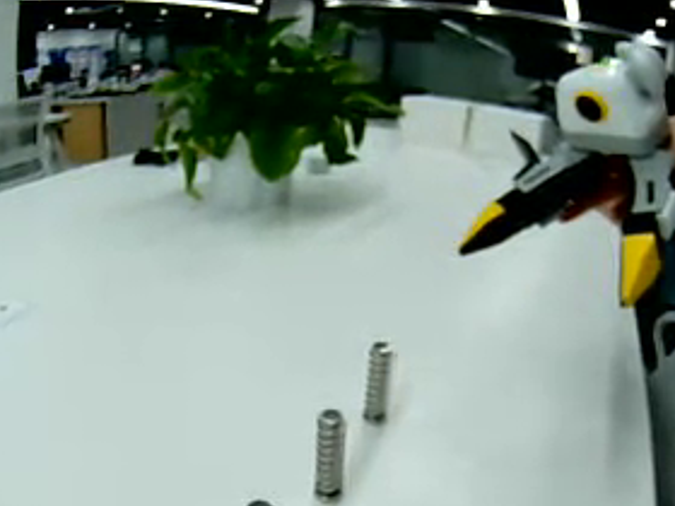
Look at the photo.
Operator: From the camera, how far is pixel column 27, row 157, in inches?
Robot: approx. 103.6 in
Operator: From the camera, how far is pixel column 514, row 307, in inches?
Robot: approx. 20.4 in
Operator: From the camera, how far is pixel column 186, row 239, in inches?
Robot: approx. 25.9 in
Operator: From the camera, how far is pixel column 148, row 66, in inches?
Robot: approx. 236.0 in
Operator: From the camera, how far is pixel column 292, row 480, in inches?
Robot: approx. 10.9 in
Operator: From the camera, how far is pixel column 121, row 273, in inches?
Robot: approx. 21.5 in
